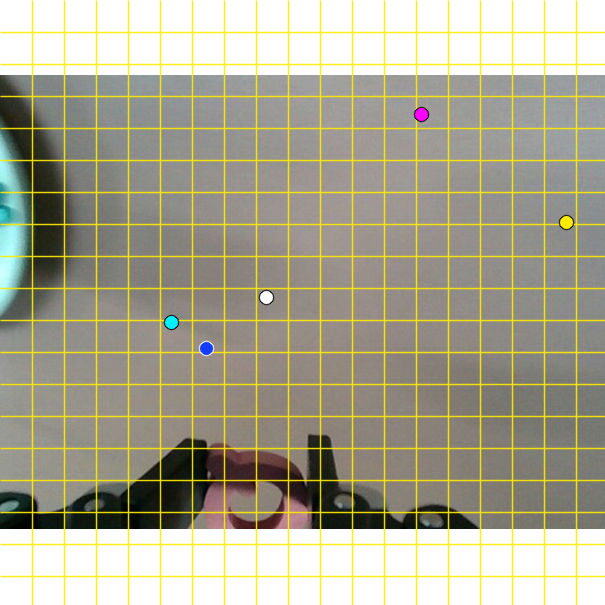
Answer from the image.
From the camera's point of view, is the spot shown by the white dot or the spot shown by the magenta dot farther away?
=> the spot shown by the white dot
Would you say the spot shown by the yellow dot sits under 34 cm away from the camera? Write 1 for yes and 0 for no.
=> 1
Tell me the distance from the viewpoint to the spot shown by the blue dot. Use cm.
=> That's 31.1 cm.
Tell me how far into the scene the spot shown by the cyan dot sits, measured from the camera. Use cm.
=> Maybe 31.0 cm.
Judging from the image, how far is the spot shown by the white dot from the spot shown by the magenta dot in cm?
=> roughly 12.9 cm
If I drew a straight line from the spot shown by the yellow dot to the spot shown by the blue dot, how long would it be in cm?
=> Approximately 21.3 cm.
